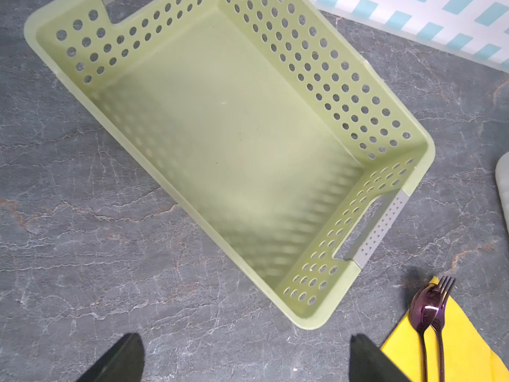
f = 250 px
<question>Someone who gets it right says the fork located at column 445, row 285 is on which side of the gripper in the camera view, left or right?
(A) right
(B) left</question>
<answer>(A)</answer>
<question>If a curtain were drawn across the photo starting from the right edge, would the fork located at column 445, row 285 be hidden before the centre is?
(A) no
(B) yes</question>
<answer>(B)</answer>
